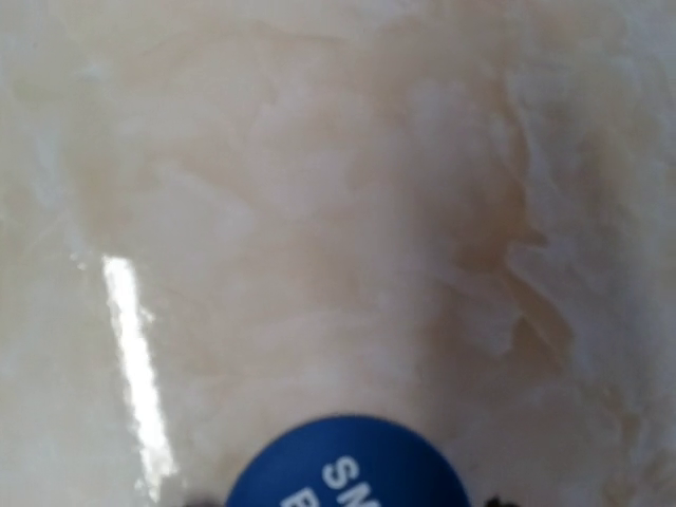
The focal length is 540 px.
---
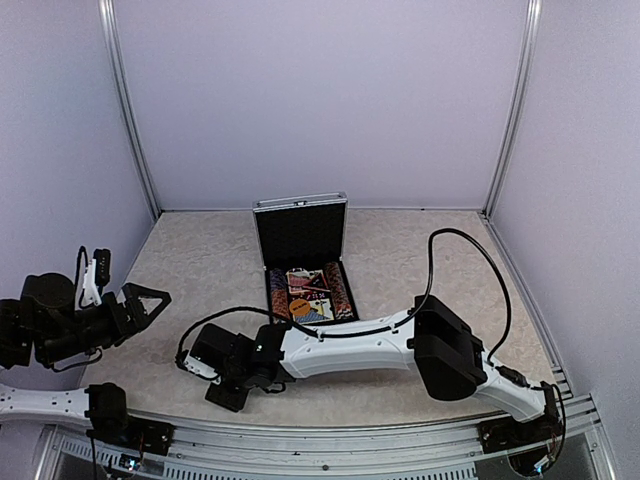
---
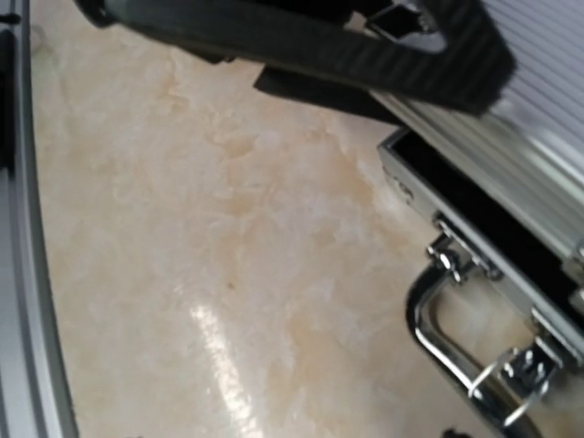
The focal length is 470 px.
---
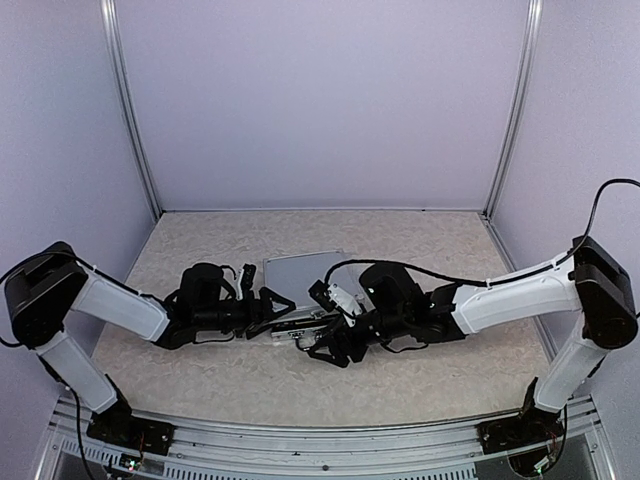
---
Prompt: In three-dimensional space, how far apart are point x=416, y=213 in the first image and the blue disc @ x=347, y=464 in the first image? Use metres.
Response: Approximately 0.050 metres.

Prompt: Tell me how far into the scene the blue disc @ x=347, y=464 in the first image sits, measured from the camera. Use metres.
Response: Approximately 0.092 metres.

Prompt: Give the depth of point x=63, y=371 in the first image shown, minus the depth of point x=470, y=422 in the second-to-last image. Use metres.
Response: -0.066 metres.

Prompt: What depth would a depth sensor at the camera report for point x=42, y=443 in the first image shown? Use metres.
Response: Approximately 0.095 metres.

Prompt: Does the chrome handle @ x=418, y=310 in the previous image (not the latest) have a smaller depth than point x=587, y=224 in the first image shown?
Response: Nope.

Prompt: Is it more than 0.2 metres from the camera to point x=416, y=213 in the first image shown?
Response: Nope.

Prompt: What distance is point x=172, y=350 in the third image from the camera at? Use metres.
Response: Approximately 0.218 metres.

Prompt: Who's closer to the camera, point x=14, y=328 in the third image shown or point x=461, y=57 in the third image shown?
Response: Point x=461, y=57 in the third image shown.

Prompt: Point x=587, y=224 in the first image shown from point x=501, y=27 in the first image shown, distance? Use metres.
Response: Approximately 0.048 metres.

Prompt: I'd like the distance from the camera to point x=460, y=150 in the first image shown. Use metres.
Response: Approximately 0.109 metres.

